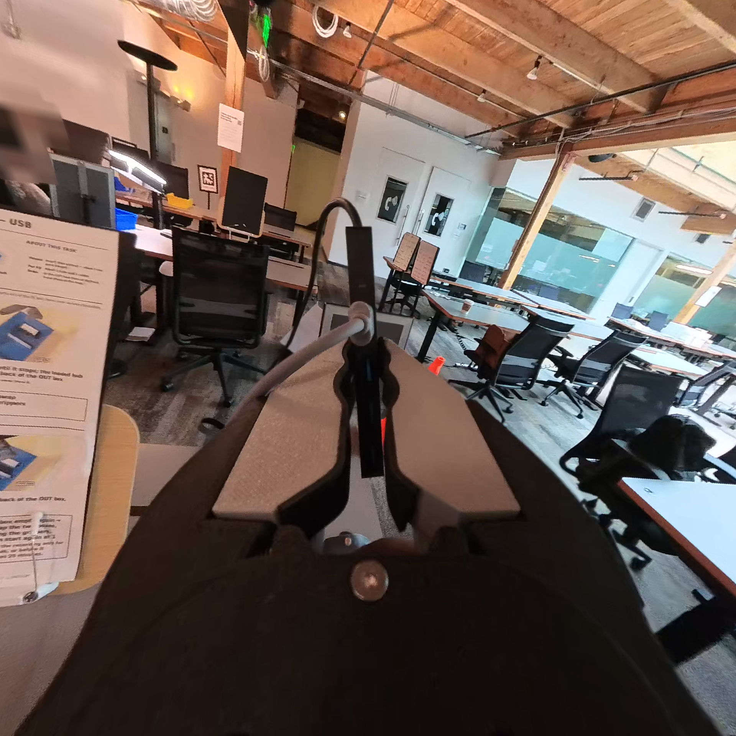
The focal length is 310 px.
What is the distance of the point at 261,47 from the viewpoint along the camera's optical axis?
430.3 cm

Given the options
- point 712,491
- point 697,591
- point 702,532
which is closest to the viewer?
point 702,532

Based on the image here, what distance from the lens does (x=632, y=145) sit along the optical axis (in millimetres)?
3886

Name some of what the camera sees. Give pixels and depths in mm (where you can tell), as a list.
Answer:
- grey USB cable (306, 358)
- slim black USB hub (360, 275): 124 mm

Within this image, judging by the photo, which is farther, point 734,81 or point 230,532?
point 734,81

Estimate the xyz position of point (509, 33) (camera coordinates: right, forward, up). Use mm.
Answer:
(1407, 3076, 3332)

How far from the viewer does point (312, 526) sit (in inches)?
2.77

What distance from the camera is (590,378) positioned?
3.308m

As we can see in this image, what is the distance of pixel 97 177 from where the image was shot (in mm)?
1520

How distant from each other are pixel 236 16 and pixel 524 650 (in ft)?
15.060

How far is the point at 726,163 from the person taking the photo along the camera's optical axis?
4.689 meters

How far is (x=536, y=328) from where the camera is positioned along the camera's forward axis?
2274mm

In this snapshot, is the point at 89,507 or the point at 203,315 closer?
the point at 89,507

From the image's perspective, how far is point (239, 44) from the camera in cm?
316.8

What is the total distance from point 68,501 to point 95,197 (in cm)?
183.8

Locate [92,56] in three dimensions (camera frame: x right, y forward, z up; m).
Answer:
(-4.155, 4.665, 4.711)

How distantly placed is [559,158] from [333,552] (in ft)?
21.114

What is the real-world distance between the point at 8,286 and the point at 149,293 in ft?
10.682
